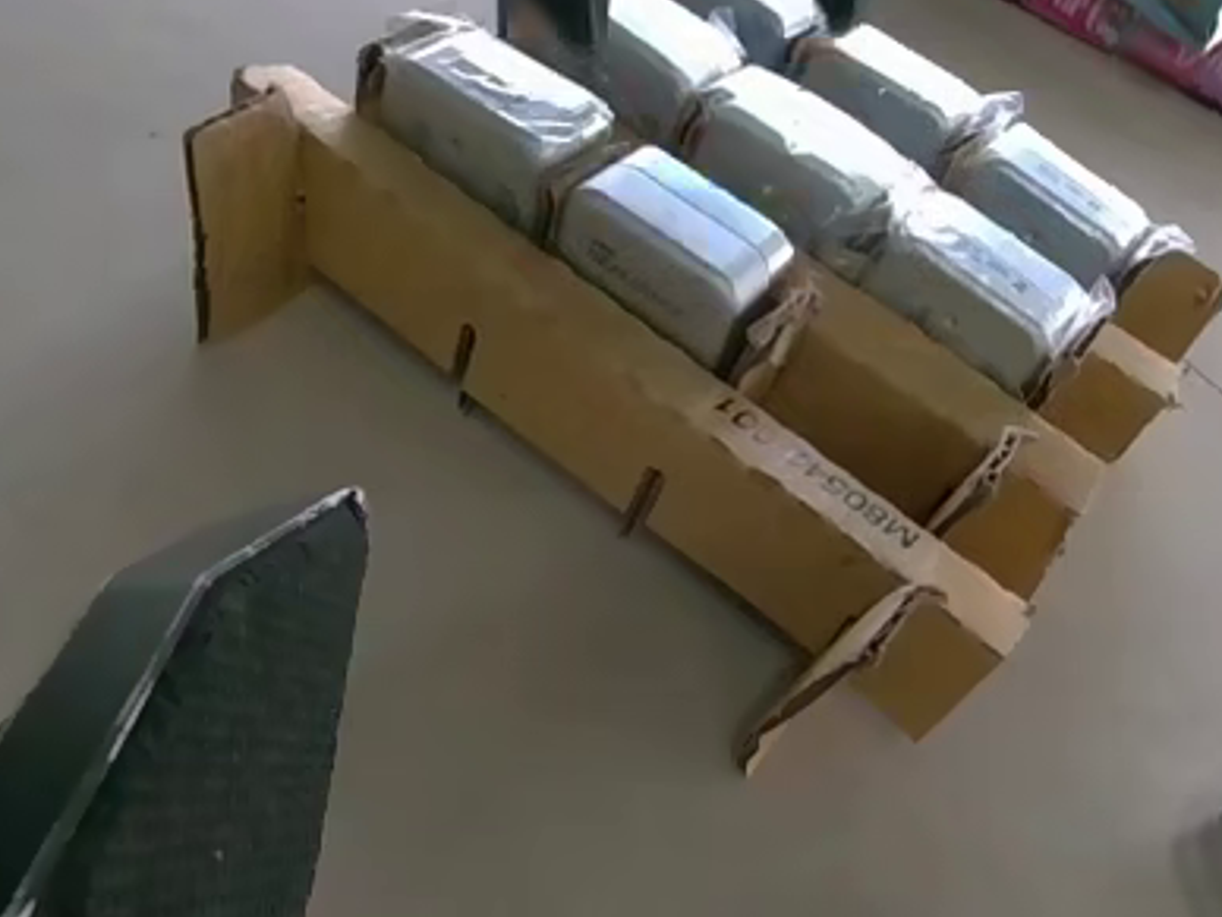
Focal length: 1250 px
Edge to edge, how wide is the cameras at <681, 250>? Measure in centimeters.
In reality, the cameras at <681, 250> is 3.0 cm wide.

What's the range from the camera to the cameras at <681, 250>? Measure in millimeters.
The cameras at <681, 250> has a depth from the camera of 234 mm.

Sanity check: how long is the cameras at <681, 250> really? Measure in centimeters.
The longest visible dimension of the cameras at <681, 250> is 4.6 cm.

